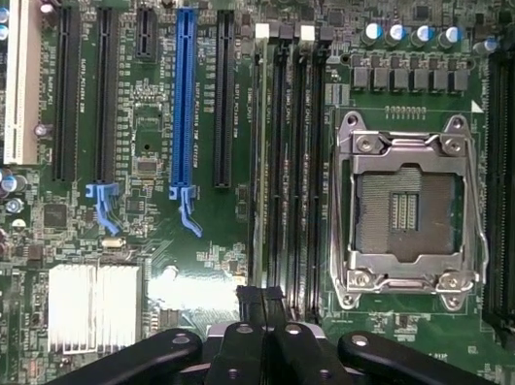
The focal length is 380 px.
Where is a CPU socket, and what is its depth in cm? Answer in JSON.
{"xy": [408, 236], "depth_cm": 19.7}
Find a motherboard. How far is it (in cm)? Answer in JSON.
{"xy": [258, 139], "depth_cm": 19.8}
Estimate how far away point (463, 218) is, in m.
0.198
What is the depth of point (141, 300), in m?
0.198
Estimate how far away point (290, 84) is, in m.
0.199
